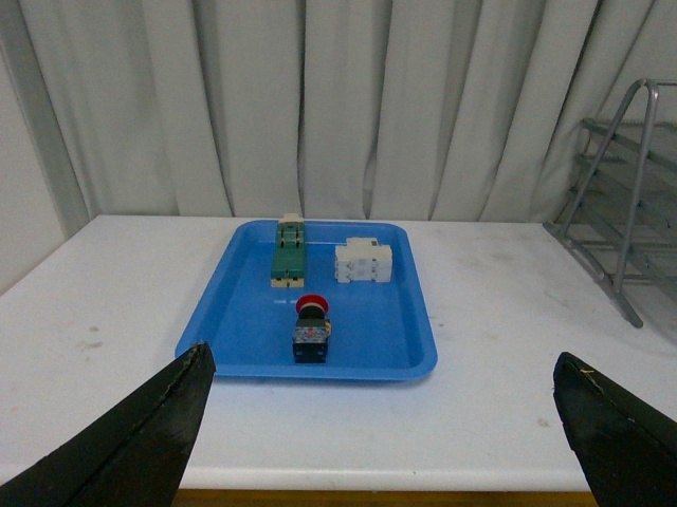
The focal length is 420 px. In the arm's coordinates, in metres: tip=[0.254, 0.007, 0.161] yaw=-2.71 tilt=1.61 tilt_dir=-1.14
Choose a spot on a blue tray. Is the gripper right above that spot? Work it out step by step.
Blue tray: pixel (407, 317)
Going straight down, the gripper lands: below the image
Gap right in the image ≈ 0.078 m
Gap up in the image ≈ 0.330 m
Image right, in the arm's axes = (cos(yaw), sin(yaw)) = (cos(-2.71), sin(-2.71)) = (-0.908, -0.418)
Image up, in the arm's axes = (-sin(yaw), cos(yaw)) = (0.418, -0.908)
Move = gap right × image right + gap up × image up = 0.078 × (-0.908, -0.418) + 0.330 × (0.418, -0.908) = (0.067, -0.332) m
Goal = tip + move = (0.254, 0.007) + (0.067, -0.332) = (0.321, -0.325) m
Length of the move = √(0.067² + (-0.332)²) = 0.339 m
Lined up (within 0.02 m)? 0.339 ≥ 0.02, so no
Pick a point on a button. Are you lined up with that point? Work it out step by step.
Button: pixel (311, 330)
Going straight down, the gripper lands: below the image
Gap right in the image ≈ -0.032 m
Gap up in the image ≈ 0.284 m
Image right, in the arm's axes = (cos(yaw), sin(yaw)) = (cos(-2.71), sin(-2.71)) = (-0.908, -0.418)
Image up, in the arm's axes = (-sin(yaw), cos(yaw)) = (0.418, -0.908)
Move = gap right × image right + gap up × image up = -0.032 × (-0.908, -0.418) + 0.284 × (0.418, -0.908) = (0.148, -0.244) m
Goal = tip + move = (0.254, 0.007) + (0.148, -0.244) = (0.402, -0.237) m
Length of the move = √(0.148² + (-0.244)²) = 0.285 m
Lined up (within 0.02 m)? 0.285 ≥ 0.02, so no
